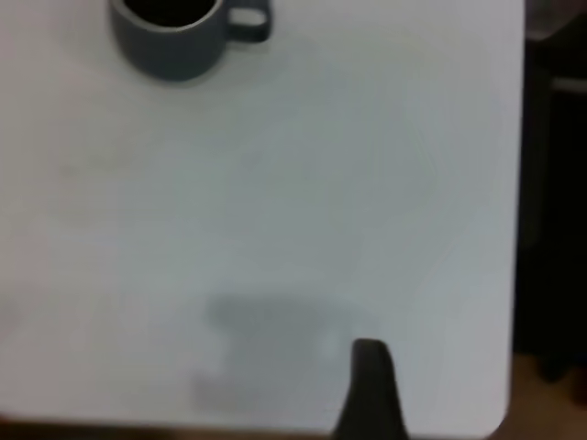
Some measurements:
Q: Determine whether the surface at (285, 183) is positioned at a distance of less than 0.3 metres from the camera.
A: No.
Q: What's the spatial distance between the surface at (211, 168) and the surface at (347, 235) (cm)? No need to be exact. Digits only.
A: 13
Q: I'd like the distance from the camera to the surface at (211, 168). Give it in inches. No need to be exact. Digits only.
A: 19
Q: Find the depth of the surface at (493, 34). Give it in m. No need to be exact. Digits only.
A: 0.56
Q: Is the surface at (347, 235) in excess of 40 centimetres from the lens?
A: Yes.
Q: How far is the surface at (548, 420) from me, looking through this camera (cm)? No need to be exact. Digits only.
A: 140
